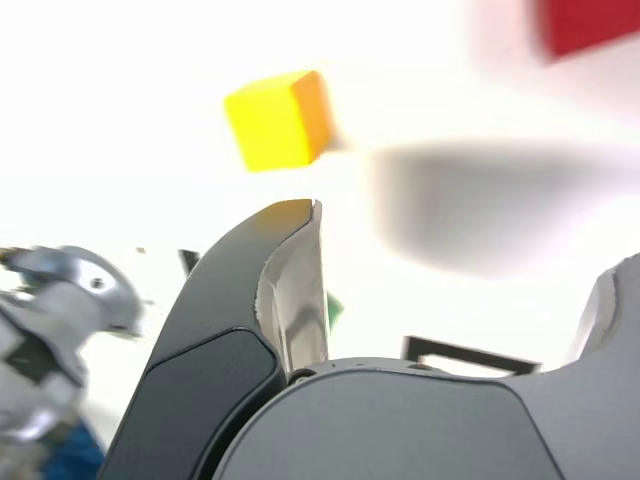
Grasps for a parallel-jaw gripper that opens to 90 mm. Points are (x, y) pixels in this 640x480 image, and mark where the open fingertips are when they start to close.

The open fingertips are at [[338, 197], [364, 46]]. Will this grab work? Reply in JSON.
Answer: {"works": false, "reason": "slips"}

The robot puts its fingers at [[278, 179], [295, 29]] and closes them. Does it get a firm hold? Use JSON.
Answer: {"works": true}

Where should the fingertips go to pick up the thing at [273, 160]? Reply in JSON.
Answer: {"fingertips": [[224, 76], [352, 152]]}

